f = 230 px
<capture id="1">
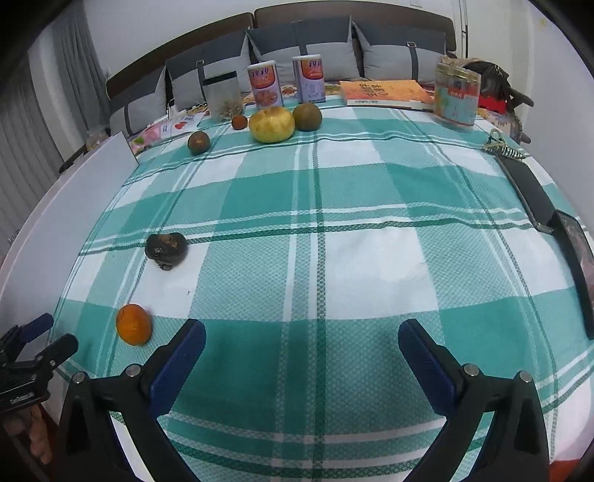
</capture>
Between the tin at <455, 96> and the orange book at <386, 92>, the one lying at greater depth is the orange book.
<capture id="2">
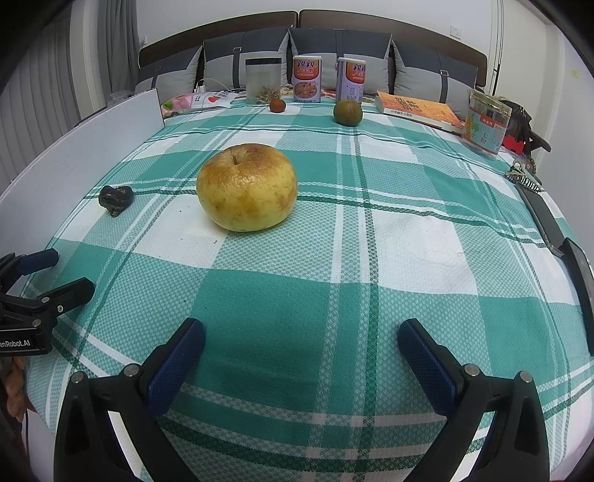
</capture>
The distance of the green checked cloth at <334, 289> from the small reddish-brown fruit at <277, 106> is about 39.0 centimeters.
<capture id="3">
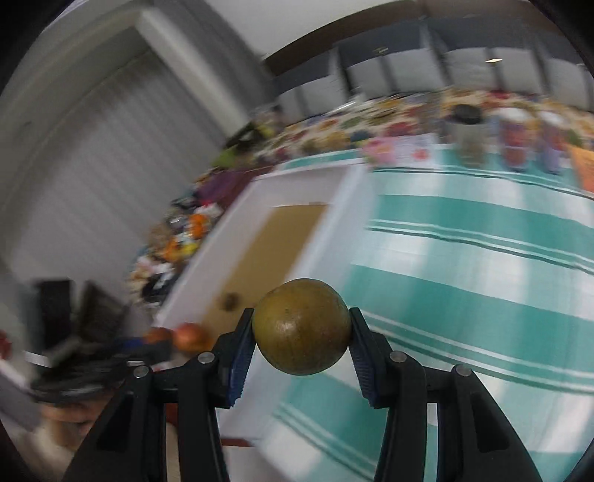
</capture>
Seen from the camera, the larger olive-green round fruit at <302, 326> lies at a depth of 9.5 centimeters.
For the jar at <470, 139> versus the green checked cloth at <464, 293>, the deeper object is the jar.
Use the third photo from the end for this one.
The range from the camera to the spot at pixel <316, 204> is 20.7 centimeters.
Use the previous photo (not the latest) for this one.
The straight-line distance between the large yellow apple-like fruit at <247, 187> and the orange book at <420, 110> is 49.3 centimeters.
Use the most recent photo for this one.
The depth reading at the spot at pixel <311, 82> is 115.7 centimeters.
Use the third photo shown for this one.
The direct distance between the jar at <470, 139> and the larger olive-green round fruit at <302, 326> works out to 47.4 centimeters.
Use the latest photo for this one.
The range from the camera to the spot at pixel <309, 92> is 120.1 centimeters.
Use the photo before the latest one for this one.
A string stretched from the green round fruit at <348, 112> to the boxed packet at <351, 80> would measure 18.8 centimeters.
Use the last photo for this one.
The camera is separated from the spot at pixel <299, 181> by 49.9 centimeters.
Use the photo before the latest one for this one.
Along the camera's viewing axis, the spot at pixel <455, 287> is 12.4 centimeters out.
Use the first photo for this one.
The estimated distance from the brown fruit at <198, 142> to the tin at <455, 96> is 44.8 centimeters.
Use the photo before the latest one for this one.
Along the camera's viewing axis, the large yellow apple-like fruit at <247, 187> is 12.2 centimeters out.
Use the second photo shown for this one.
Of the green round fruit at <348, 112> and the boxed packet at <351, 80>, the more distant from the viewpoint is the boxed packet.
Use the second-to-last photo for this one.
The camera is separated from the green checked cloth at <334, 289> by 12.6 centimeters.
